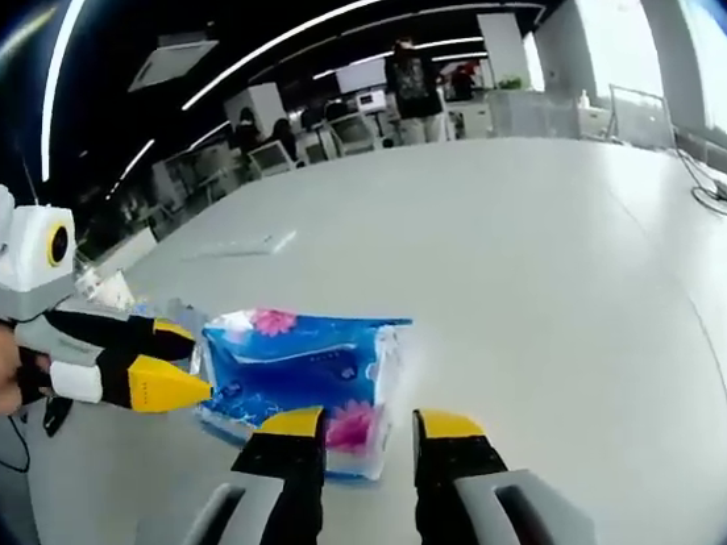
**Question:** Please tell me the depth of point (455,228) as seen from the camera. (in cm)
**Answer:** Roughly 27.6 centimeters.

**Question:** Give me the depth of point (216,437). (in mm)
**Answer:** That's 138 millimeters.

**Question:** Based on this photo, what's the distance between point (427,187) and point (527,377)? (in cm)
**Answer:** Around 33.3 centimeters, point to point.

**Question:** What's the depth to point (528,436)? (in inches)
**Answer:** Depth: 3.8 inches.

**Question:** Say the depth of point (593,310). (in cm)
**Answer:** It's 13.9 centimeters away.

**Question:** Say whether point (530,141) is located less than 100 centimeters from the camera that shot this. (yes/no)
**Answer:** yes

